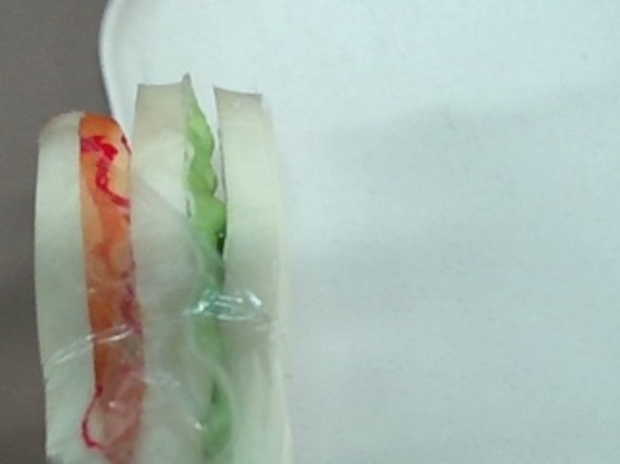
Operator: Say how far pixel x=534, y=41 is from pixel x=200, y=204. Measure in centimeters. No need to be exact.
Robot: roughly 17cm
Operator: Tell me: pixel x=18, y=271 or pixel x=185, y=91, which is nearer the camera?
Robot: pixel x=185, y=91
Operator: Please give distance of pixel x=18, y=271 from pixel x=346, y=58. Measure in centimeters. No need to be exact.
Robot: roughly 14cm
Operator: How far is it from pixel x=596, y=200 over to pixel x=185, y=91 in centimeters? No need to be exact.
Robot: roughly 18cm
Operator: What's the distance to pixel x=534, y=41 from the camera position in centimeters? No need to be exact.
Robot: roughly 26cm
Operator: Okay, how far behind pixel x=200, y=204 does pixel x=596, y=200 sit in centimeters? No need to be exact.
Robot: roughly 15cm
Operator: Compute the depth of pixel x=346, y=58 in camera coordinates. Measure in centimeters. No need to be exact.
Robot: roughly 26cm
Operator: Is pixel x=557, y=46 less than 10cm away from where the picture was taken? Reply YES or NO.
Robot: NO
